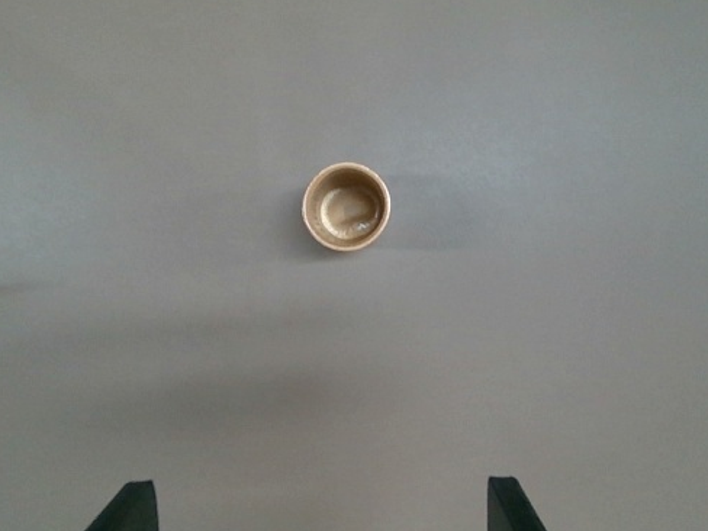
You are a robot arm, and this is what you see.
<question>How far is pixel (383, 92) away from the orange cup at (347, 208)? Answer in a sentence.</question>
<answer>From pixel (383, 92) to the orange cup at (347, 208) it is 0.136 metres.</answer>
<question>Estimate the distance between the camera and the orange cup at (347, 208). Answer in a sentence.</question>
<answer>The camera is separated from the orange cup at (347, 208) by 0.610 metres.</answer>
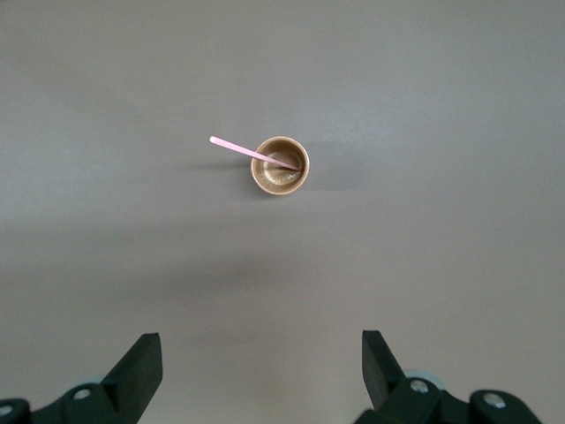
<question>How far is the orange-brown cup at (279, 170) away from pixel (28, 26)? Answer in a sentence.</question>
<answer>From the orange-brown cup at (279, 170) to pixel (28, 26) it is 0.487 metres.</answer>
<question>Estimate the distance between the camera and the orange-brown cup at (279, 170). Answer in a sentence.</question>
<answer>The camera is separated from the orange-brown cup at (279, 170) by 0.569 metres.</answer>
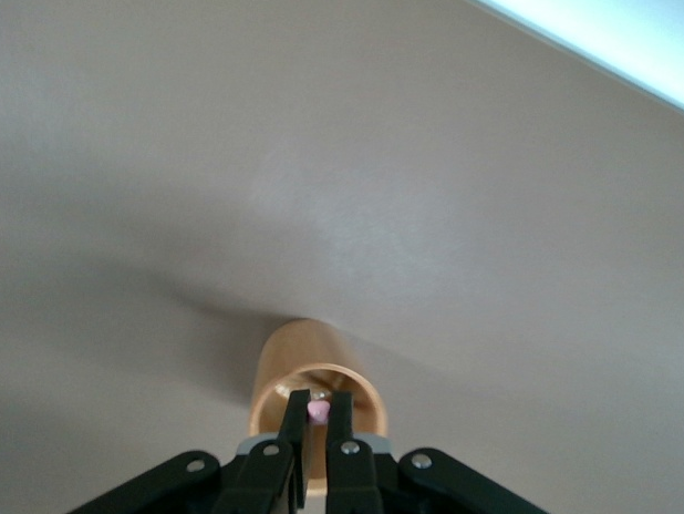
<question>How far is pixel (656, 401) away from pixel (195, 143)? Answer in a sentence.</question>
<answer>From pixel (656, 401) to pixel (195, 143) it is 0.493 metres.</answer>
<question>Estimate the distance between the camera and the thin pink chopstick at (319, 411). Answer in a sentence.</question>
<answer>The camera is separated from the thin pink chopstick at (319, 411) by 0.147 metres.</answer>
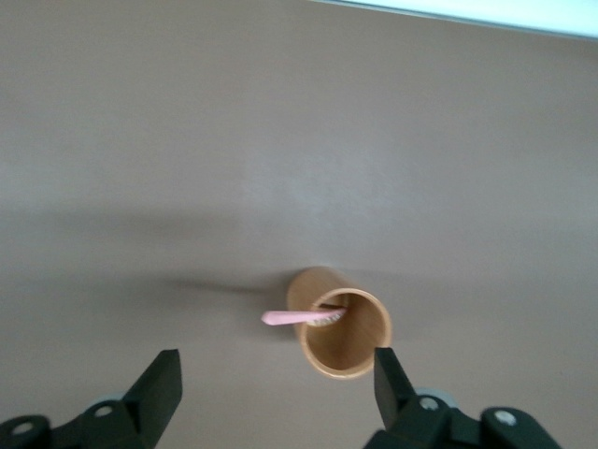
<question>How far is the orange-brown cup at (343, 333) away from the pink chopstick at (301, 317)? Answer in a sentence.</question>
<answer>From the orange-brown cup at (343, 333) to the pink chopstick at (301, 317) it is 0.123 metres.</answer>
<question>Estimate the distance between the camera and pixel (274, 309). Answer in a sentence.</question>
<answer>The camera is separated from pixel (274, 309) by 0.426 metres.</answer>
